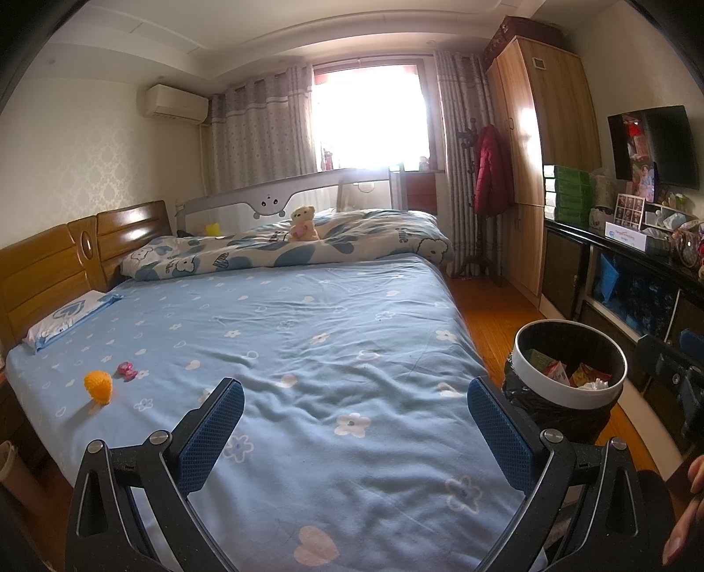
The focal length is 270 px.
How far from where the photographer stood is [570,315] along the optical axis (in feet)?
3.733

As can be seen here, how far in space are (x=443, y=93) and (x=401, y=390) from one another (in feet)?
7.988

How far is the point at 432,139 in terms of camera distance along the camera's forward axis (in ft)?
6.679

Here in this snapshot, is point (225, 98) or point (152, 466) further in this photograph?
point (225, 98)

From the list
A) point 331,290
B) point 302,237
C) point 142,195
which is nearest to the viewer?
point 331,290

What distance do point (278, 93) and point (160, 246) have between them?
172.1 cm

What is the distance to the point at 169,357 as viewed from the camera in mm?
513

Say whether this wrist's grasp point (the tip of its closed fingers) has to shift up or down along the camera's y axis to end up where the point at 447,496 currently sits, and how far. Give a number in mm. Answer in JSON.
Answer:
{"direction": "down", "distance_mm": 138}

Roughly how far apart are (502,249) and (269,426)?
2369mm

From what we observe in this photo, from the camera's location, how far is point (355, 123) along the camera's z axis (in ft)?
7.021

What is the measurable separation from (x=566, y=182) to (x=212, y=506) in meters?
1.894

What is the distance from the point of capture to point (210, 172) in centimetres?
223.2

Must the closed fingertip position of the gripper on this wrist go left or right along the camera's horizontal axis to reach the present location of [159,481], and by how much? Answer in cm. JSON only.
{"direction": "left", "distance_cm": 5.1}

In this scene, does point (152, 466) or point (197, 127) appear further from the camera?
point (197, 127)

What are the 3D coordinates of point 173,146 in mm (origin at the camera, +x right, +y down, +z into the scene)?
(-1668, -1413, 1748)

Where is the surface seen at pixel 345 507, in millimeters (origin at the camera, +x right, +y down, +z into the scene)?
(-11, 181, 194)

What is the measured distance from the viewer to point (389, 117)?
207.1 centimetres

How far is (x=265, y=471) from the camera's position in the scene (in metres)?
0.236

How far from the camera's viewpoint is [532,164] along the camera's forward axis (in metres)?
1.342

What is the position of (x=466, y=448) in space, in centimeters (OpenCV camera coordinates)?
(11.3, 15.1, 24.1)

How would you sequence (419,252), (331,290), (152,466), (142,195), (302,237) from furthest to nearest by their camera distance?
(142,195), (302,237), (419,252), (331,290), (152,466)

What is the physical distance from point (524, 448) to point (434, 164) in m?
2.521

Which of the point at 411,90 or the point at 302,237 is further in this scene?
the point at 411,90

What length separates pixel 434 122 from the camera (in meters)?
1.958

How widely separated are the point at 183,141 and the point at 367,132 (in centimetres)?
176.0

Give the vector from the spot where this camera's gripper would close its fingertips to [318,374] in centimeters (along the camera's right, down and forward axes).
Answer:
(-5.8, 7.1, 26.8)

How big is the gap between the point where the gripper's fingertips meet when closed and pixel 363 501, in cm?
15.5
